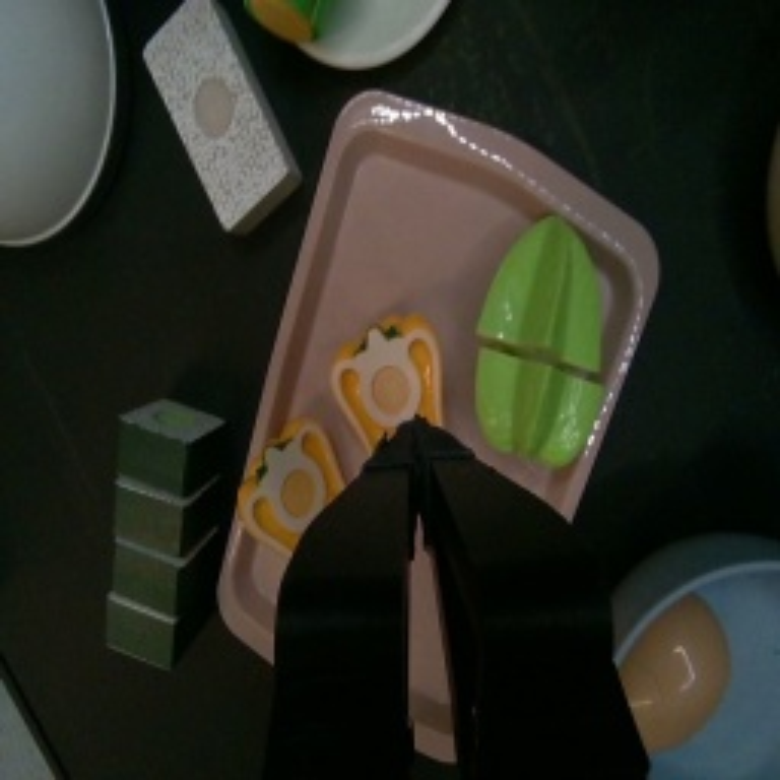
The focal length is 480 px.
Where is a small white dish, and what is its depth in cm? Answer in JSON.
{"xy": [354, 35], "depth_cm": 21.4}
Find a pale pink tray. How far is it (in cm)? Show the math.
Location: (418, 208)
Edges: (298, 271), (627, 360)
Apparent size = sqrt((627 - 298)^2 + (360 - 271)^2) = 341 px
True size: about 15.2 cm
Distance = focal length * true size / apparent size = 480 * 15.2 / 341 = 21.4 cm
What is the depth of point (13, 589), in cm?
28.9
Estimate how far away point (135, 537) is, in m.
0.229
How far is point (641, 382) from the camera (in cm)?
21.8
